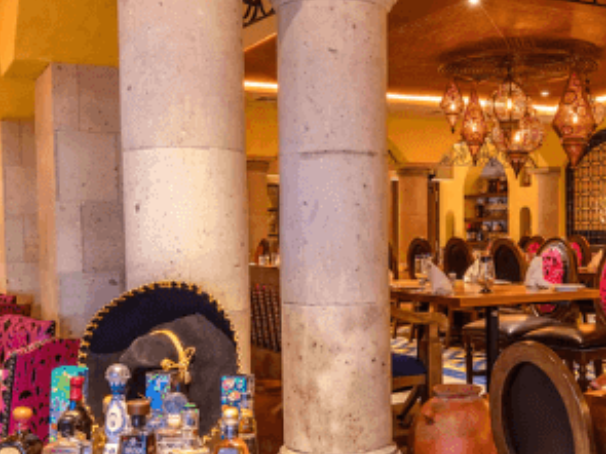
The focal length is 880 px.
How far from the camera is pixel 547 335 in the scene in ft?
18.0

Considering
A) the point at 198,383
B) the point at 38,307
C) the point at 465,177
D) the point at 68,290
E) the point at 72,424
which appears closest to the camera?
the point at 72,424

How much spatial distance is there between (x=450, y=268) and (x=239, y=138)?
6719 mm

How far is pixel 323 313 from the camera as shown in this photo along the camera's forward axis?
3.22 metres

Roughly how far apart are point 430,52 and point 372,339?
581cm

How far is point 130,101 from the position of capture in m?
3.10

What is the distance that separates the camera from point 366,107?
10.8ft

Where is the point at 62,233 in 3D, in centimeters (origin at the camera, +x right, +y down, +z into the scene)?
(-145, 5, 549)

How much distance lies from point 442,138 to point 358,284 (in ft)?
34.5

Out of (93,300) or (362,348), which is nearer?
(362,348)

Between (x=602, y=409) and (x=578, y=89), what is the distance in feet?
11.9

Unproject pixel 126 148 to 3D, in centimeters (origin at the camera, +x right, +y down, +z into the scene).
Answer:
(-60, -26, 312)

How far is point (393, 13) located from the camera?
6.98 meters

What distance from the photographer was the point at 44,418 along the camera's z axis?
3527 mm

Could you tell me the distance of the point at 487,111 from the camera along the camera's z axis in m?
7.03

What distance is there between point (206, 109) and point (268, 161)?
9.19 meters

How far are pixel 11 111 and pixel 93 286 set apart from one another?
7.65 ft

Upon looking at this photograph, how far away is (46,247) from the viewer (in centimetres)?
584

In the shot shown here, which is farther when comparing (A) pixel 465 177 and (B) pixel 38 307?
(A) pixel 465 177

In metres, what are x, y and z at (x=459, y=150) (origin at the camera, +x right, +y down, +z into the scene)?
(1.52, -0.73, 8.58)

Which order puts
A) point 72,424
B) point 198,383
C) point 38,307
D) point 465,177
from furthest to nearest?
point 465,177 → point 38,307 → point 198,383 → point 72,424

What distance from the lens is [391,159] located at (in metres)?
13.4

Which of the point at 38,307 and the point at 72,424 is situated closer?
the point at 72,424
